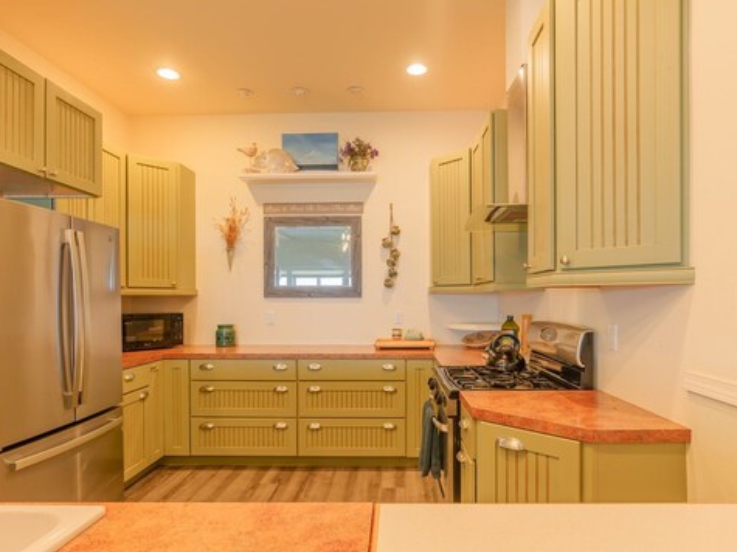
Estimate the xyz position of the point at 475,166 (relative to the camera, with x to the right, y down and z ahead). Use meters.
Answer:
(0.68, -0.69, 2.94)

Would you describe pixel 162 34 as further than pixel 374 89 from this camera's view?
No

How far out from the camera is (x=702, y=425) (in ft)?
4.15

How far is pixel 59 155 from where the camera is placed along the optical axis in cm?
236

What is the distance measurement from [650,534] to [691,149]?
1.15 m

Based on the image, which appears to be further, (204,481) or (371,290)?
(371,290)

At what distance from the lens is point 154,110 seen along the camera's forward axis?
3946 mm

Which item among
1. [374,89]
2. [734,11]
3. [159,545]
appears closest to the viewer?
[159,545]

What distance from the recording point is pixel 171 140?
13.2 ft

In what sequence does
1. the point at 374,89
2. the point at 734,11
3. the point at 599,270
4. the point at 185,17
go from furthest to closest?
the point at 374,89, the point at 185,17, the point at 599,270, the point at 734,11

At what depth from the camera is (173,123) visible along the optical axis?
13.2 ft

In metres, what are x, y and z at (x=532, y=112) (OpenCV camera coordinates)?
(0.68, -0.67, 1.90)

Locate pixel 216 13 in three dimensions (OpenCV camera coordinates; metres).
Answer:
(-0.84, -1.46, 2.67)

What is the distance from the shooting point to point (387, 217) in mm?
3866

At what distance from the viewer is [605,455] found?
1.32 metres

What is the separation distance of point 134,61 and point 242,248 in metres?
1.50

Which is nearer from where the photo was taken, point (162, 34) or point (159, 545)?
point (159, 545)

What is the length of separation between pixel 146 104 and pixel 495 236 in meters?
2.98

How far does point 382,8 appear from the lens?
2.61m

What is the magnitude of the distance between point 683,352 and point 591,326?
2.17 feet

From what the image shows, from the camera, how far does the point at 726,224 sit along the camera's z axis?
119cm

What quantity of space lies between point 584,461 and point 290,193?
3146 mm

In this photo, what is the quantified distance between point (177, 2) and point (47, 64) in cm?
126
